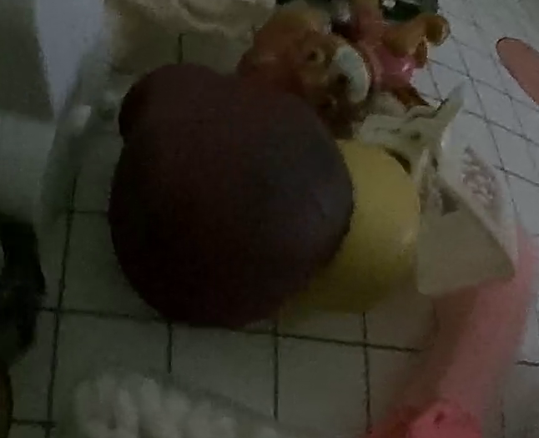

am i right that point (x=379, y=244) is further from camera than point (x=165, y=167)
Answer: Yes.
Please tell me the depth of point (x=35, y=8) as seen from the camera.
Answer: 7.2 centimetres.
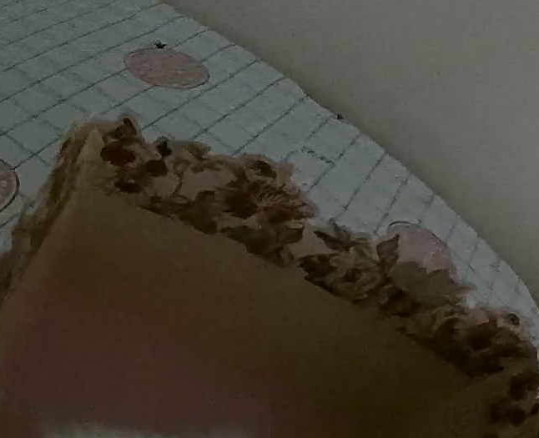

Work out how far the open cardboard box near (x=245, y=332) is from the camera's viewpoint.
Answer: 24.0 centimetres.
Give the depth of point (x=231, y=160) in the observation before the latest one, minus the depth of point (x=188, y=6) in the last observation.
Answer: -42.1 centimetres.
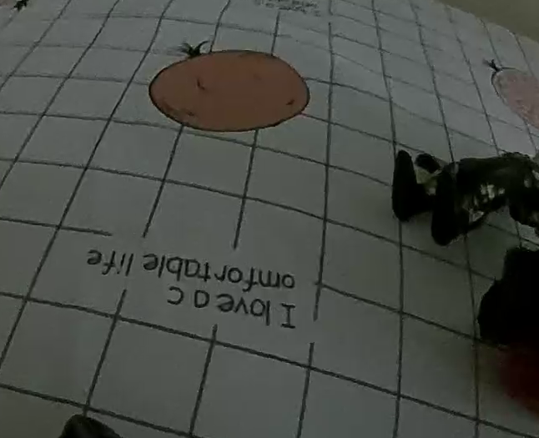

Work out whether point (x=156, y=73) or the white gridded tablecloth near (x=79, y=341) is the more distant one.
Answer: Point (x=156, y=73).
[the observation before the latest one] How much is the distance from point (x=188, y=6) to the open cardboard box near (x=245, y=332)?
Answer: 41.5 centimetres.
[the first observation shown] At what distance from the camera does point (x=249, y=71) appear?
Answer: 16.0 centimetres.
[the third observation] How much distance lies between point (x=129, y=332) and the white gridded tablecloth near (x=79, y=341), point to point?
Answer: 1.5 centimetres.
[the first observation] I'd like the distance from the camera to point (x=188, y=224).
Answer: 10.3 centimetres.
